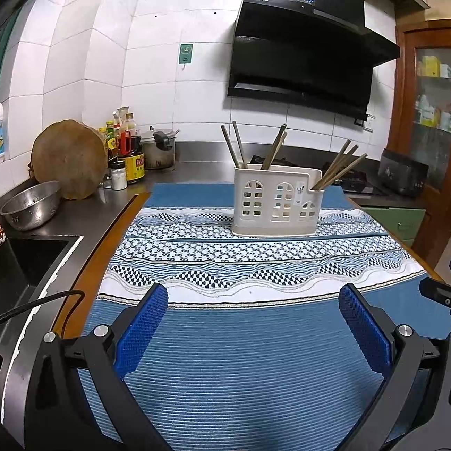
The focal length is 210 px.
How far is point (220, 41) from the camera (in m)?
0.854
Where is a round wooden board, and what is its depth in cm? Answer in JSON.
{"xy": [85, 162], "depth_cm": 55.0}
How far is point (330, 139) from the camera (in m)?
1.256
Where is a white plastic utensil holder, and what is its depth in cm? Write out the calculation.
Pixel: (276, 202)
Opposite edges: (234, 199), (321, 203)
Size in the image = sqrt((321 - 234)**2 + (203 - 199)**2) = 87 px
Actual size ~ 18.7 cm
Distance from the camera = focal length * actual size / size in the image = 210 * 18.7 / 87 = 45.1 cm
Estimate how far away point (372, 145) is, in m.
1.318
